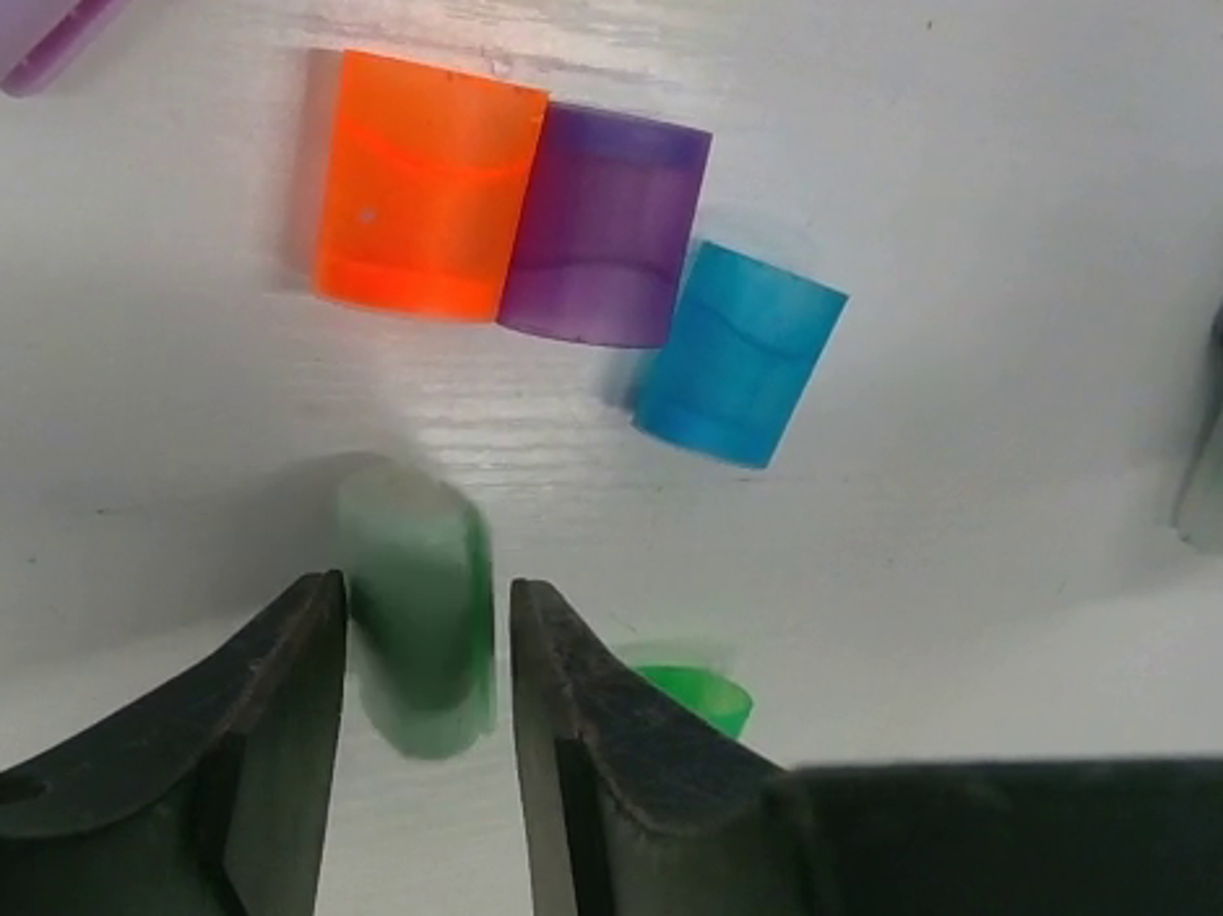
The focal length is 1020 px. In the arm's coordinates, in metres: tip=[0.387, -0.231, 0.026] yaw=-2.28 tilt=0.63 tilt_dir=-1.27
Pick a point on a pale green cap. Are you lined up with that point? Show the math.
Pale green cap: pixel (417, 654)
Going straight down, the gripper lands at: (425, 593)
Gap right in the picture: about -0.001 m
Gap up in the picture: about -0.009 m
Picture right, in the arm's axes = (cos(yaw), sin(yaw)) = (cos(-2.28), sin(-2.28)) = (-0.651, -0.759)
Picture up, in the arm's axes = (-sin(yaw), cos(yaw)) = (0.759, -0.651)
Move = gap right * picture right + gap up * picture up = -0.001 * (-0.651, -0.759) + (-0.009) * (0.759, -0.651) = (-0.006, 0.007) m
Goal = tip + move = (0.387, -0.231) + (-0.006, 0.007) = (0.381, -0.224) m
Distance to move = sqrt((-0.006)^2 + 0.007^2) = 0.009 m
Lined up (within 0.02 m)? 0.009 < 0.02, so yes
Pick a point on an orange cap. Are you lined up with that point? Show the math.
Orange cap: pixel (428, 186)
Going straight down, the gripper lands at: (425, 593)
Gap right in the picture: about 0.001 m
Gap up in the picture: about 0.057 m
Picture right, in the arm's axes = (cos(yaw), sin(yaw)) = (cos(-2.28), sin(-2.28)) = (-0.651, -0.759)
Picture up, in the arm's axes = (-sin(yaw), cos(yaw)) = (0.759, -0.651)
Move = gap right * picture right + gap up * picture up = 0.001 * (-0.651, -0.759) + 0.057 * (0.759, -0.651) = (0.043, -0.038) m
Goal = tip + move = (0.387, -0.231) + (0.043, -0.038) = (0.430, -0.269) m
Distance to move = sqrt(0.043^2 + (-0.038)^2) = 0.057 m
Lined up (within 0.02 m)? 0.057 >= 0.02, so no
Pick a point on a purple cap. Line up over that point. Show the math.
Purple cap: pixel (607, 227)
Going straight down, the gripper lands at: (425, 593)
Gap right in the picture: about 0.026 m
Gap up in the picture: about 0.051 m
Picture right, in the arm's axes = (cos(yaw), sin(yaw)) = (cos(-2.28), sin(-2.28)) = (-0.651, -0.759)
Picture up, in the arm's axes = (-sin(yaw), cos(yaw)) = (0.759, -0.651)
Move = gap right * picture right + gap up * picture up = 0.026 * (-0.651, -0.759) + 0.051 * (0.759, -0.651) = (0.022, -0.053) m
Goal = tip + move = (0.387, -0.231) + (0.022, -0.053) = (0.409, -0.284) m
Distance to move = sqrt(0.022^2 + (-0.053)^2) = 0.057 m
Lined up before the move (within 0.02 m)? 0.057 >= 0.02, so no
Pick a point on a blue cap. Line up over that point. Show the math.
Blue cap: pixel (740, 355)
Going straight down, the gripper lands at: (425, 593)
Gap right in the picture: about 0.049 m
Gap up in the picture: about 0.032 m
Picture right, in the arm's axes = (cos(yaw), sin(yaw)) = (cos(-2.28), sin(-2.28)) = (-0.651, -0.759)
Picture up, in the arm's axes = (-sin(yaw), cos(yaw)) = (0.759, -0.651)
Move = gap right * picture right + gap up * picture up = 0.049 * (-0.651, -0.759) + 0.032 * (0.759, -0.651) = (-0.008, -0.058) m
Goal = tip + move = (0.387, -0.231) + (-0.008, -0.058) = (0.379, -0.289) m
Distance to move = sqrt((-0.008)^2 + (-0.058)^2) = 0.059 m
Lined up before the move (within 0.02 m)? 0.059 >= 0.02, so no
